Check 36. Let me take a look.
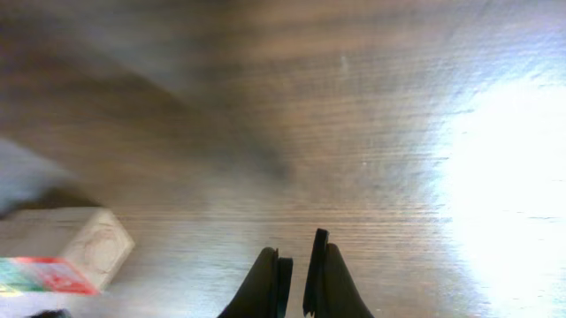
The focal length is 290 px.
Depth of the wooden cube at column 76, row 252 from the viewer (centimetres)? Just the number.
13
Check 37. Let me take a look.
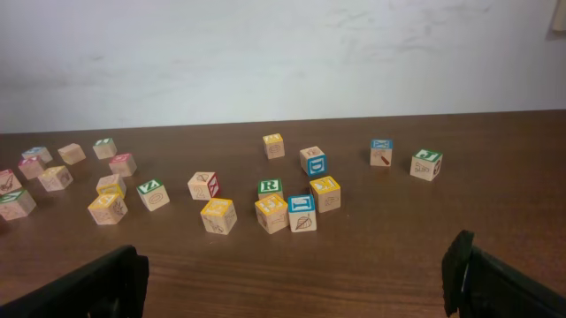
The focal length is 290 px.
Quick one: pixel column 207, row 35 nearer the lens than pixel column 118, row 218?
No
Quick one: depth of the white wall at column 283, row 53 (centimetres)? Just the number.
56
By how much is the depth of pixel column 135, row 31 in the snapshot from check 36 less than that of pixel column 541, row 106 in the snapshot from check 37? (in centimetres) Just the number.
45
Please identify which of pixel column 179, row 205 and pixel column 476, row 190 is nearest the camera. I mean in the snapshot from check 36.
pixel column 476, row 190
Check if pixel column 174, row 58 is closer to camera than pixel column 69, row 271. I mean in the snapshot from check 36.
Yes
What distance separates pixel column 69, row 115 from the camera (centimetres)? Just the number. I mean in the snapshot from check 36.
11
